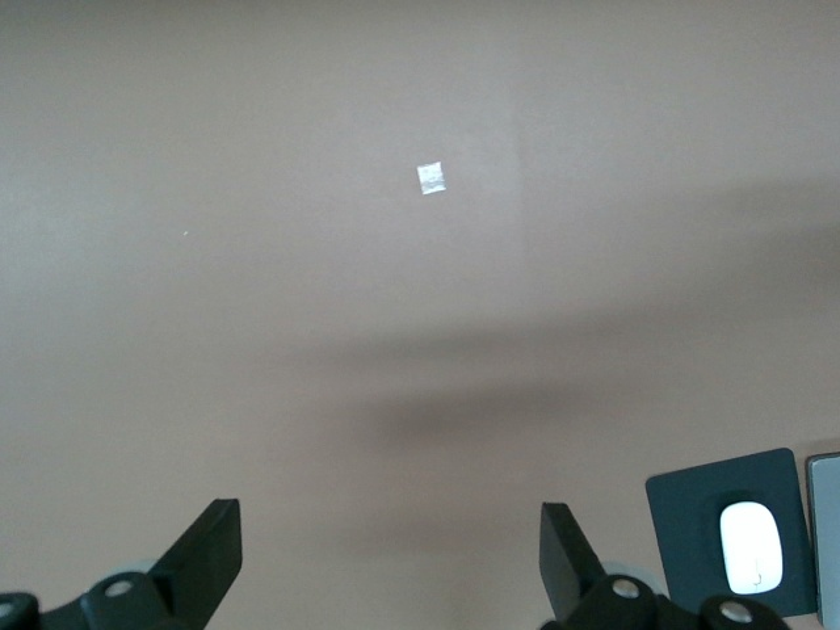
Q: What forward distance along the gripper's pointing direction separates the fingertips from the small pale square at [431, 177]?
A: ~389mm
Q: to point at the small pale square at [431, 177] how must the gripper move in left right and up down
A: right: 17mm; up: 179mm
